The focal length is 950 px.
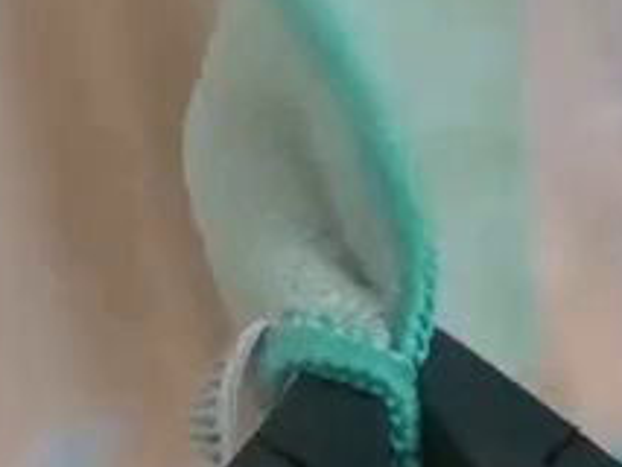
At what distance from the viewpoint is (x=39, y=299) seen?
361 millimetres

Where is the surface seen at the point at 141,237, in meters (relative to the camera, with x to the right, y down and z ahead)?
(-0.068, 0.001, 0.379)

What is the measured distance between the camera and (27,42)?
38.0 cm

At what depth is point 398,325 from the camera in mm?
100

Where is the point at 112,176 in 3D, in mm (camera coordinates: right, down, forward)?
(-80, -23, 380)

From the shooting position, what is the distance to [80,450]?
1.166 feet

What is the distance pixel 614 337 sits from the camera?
0.445m

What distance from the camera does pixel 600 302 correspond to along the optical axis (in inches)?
17.56

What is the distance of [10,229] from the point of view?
363 millimetres

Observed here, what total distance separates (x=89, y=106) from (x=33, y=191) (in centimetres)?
4.2

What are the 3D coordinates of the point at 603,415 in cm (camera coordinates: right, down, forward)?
(13.1, 8.2, 43.4)

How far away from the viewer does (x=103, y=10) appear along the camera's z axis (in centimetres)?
39.3

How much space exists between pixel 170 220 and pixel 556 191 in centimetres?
18.5

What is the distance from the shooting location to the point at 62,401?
1.171 ft
